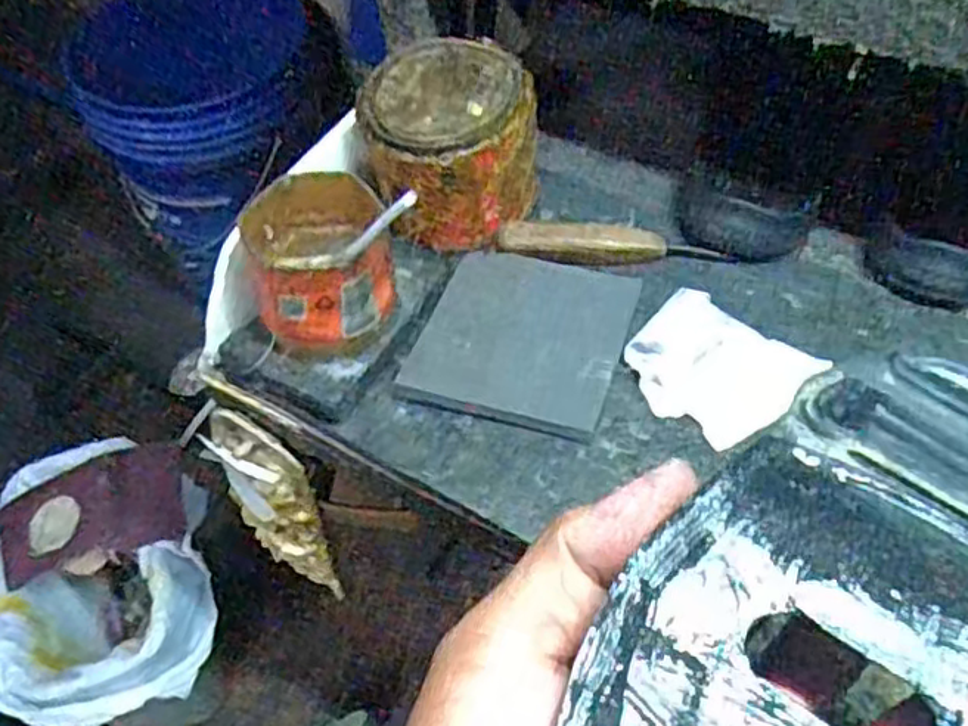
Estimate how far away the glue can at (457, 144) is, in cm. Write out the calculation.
Endpoints: (446, 37), (446, 252)
Real size: about 13.9 cm
Size in the image = 252 - 37 = 215 px
Focal length: about 880 px
Distance from the camera = focal length * real size / size in the image = 880 * 13.9 / 215 = 56.9 cm
